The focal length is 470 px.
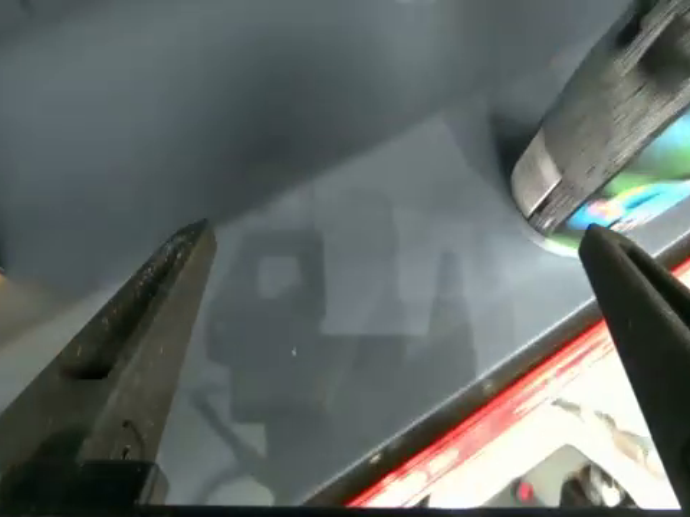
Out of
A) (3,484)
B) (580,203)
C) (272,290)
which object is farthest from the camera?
(272,290)

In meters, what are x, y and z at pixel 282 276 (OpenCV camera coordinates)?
(-0.028, 0.008, 0.214)

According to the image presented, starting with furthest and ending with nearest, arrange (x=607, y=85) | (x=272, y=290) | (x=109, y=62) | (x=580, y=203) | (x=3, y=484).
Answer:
(x=109, y=62)
(x=272, y=290)
(x=580, y=203)
(x=607, y=85)
(x=3, y=484)

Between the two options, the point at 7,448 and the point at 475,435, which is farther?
the point at 475,435

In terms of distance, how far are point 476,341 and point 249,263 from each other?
0.11 metres

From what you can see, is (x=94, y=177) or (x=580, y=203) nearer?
(x=580, y=203)

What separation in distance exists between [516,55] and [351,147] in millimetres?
106

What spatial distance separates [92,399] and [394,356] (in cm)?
14.1

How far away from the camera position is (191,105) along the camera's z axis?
24.2 cm

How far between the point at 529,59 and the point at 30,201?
0.26m

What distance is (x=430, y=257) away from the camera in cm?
21.6

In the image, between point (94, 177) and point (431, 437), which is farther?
point (94, 177)

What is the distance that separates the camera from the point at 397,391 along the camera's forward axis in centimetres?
19.8

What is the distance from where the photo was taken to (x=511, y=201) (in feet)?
0.73

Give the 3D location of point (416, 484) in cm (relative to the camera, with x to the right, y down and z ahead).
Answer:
(2.9, 9.1, 18.7)

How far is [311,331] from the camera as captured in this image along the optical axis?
20.6 cm

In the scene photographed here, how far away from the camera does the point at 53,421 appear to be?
0.07 meters

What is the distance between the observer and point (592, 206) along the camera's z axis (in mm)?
173

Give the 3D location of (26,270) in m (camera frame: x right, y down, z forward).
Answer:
(-0.143, 0.006, 0.216)

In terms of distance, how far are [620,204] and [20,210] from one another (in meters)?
0.26

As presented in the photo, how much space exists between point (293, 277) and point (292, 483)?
0.280 feet

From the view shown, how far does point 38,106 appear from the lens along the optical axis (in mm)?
242

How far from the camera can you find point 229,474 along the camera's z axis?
0.19 m
